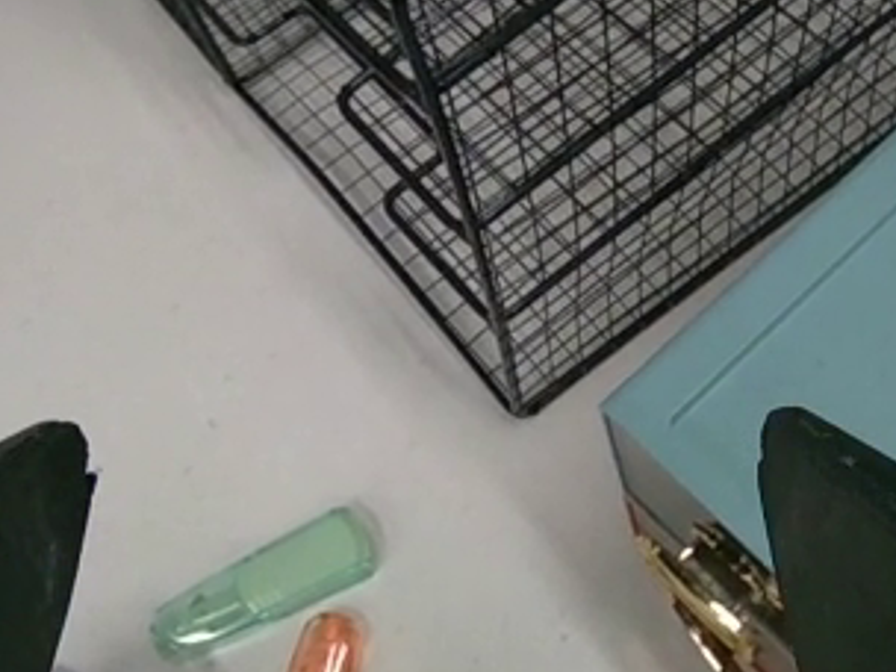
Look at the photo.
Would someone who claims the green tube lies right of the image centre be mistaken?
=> yes
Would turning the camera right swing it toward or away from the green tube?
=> away from
